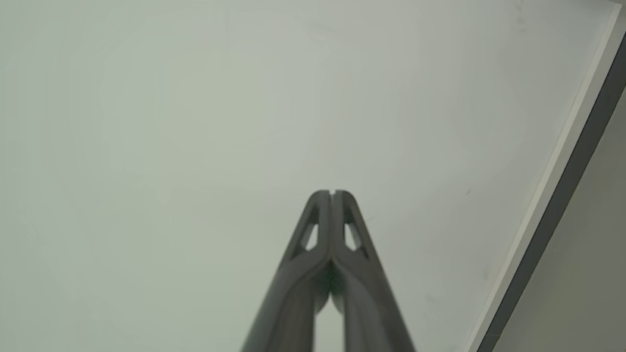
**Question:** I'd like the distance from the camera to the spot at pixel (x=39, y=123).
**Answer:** 22.4 in

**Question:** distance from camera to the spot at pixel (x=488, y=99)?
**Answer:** 21.6 in

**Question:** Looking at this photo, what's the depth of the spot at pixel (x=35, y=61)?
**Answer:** 20.6 in

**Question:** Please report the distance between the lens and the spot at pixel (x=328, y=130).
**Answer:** 22.6 in

